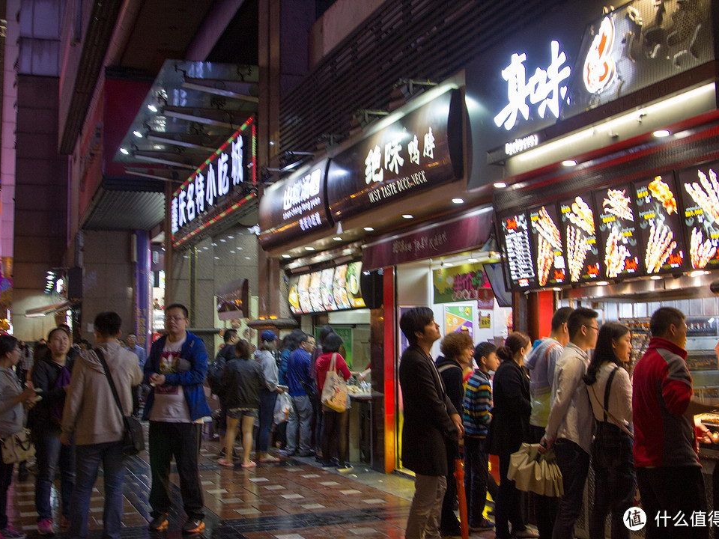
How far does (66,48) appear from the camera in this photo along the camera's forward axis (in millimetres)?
36622

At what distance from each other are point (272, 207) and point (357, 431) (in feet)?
14.6

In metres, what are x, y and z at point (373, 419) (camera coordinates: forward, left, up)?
(10.57, -0.19, -2.11)

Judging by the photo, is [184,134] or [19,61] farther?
[19,61]

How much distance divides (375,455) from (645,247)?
5.86 metres

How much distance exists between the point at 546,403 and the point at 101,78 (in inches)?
863

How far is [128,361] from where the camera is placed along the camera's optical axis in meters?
6.47

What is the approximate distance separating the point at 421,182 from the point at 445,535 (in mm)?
3714

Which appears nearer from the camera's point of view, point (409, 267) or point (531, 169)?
point (531, 169)

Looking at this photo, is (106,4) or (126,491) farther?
(106,4)

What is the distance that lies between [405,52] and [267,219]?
5.11 metres

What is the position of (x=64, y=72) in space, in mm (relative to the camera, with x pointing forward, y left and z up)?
(36931, 14581, 9764)

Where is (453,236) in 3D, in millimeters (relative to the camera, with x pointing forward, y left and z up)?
(8364, -1043, 370)

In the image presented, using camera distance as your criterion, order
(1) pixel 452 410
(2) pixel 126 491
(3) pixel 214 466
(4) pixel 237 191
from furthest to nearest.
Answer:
1. (4) pixel 237 191
2. (3) pixel 214 466
3. (2) pixel 126 491
4. (1) pixel 452 410

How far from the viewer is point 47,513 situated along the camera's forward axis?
23.7 ft

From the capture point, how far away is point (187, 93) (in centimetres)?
1401

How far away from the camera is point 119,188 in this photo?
2042cm

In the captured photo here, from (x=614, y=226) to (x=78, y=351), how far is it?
8542 mm

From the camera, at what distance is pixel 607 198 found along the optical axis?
598 centimetres

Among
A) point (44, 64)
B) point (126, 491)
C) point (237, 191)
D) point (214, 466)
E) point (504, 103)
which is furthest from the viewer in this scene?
point (44, 64)

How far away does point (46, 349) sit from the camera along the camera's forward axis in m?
8.04

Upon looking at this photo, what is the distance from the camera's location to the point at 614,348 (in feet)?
17.7

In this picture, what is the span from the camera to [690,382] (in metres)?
4.69
